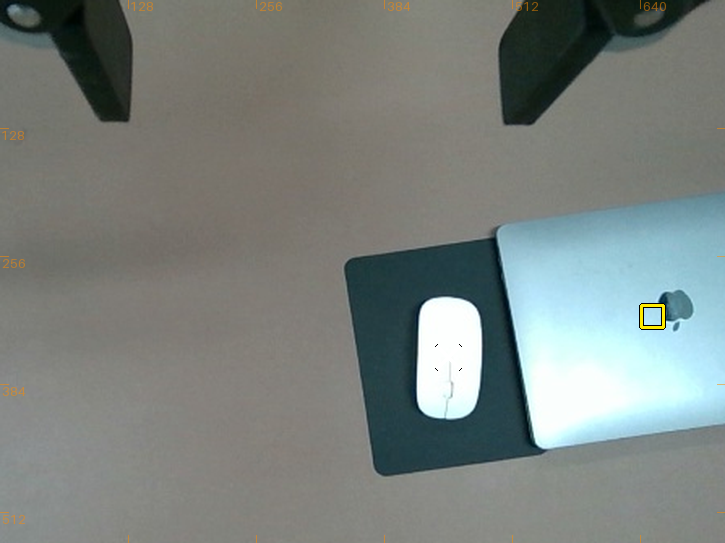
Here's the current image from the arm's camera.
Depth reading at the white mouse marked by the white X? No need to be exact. The white mouse marked by the white X lies at roughly 572 mm from the camera.
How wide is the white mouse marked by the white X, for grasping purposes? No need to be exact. Side to side, the width of the white mouse marked by the white X is about 57 mm.
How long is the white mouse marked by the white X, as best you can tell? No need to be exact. The span of the white mouse marked by the white X along its longest direction is 112 mm.
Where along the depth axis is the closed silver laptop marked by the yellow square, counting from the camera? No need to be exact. The closed silver laptop marked by the yellow square lies at roughly 575 mm from the camera.
